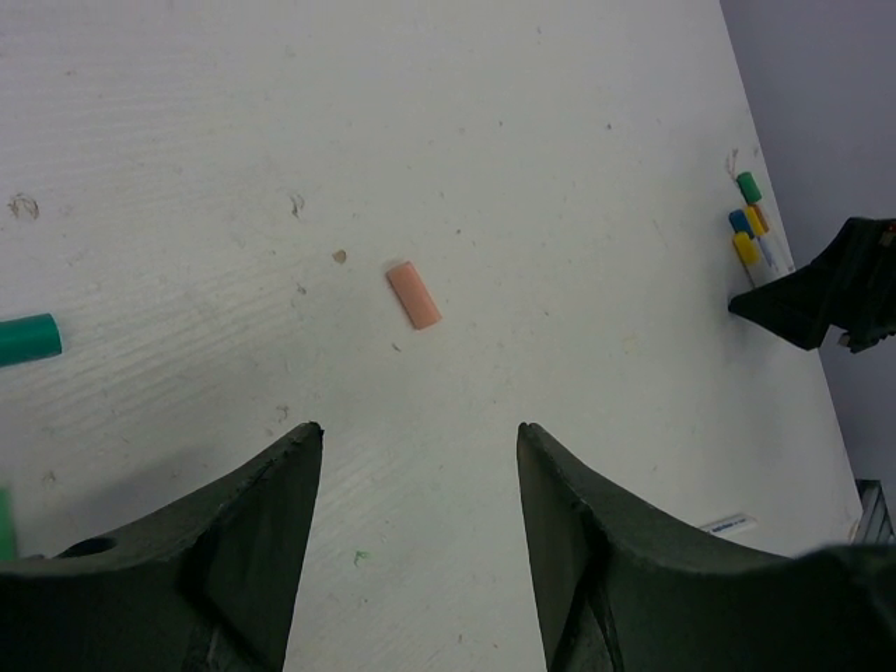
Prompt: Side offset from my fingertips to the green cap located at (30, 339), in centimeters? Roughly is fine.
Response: Should be 11 centimetres to the left.

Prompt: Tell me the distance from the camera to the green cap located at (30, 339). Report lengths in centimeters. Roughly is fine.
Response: 16 centimetres from the camera.

